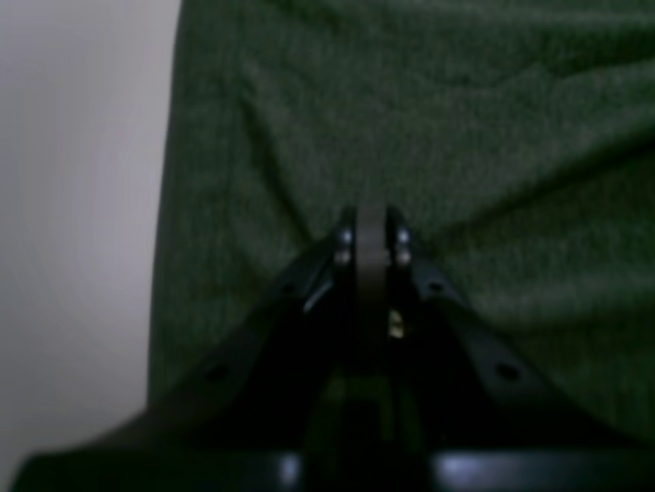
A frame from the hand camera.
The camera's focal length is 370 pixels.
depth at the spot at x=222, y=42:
158 mm
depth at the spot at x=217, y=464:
40 mm
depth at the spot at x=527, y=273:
120 mm
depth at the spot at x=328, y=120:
149 mm
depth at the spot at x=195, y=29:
160 mm
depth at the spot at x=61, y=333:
143 mm
